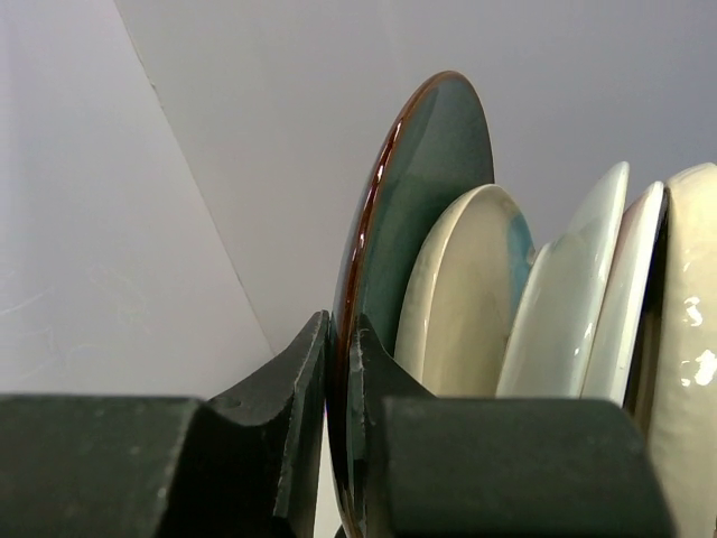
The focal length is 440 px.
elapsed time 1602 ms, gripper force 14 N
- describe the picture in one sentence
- Black gripper fingers hold a dark grey-green plate with a brown rim, next to several upright white and cream dishes against a plain pale background.
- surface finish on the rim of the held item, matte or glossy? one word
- Glossy
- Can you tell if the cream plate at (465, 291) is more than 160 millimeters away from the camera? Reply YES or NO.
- YES
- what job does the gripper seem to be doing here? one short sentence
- It seems to be picking up or placing a plate in a row of upright dishes.
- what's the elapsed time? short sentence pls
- The elapsed time is 1602 ms.
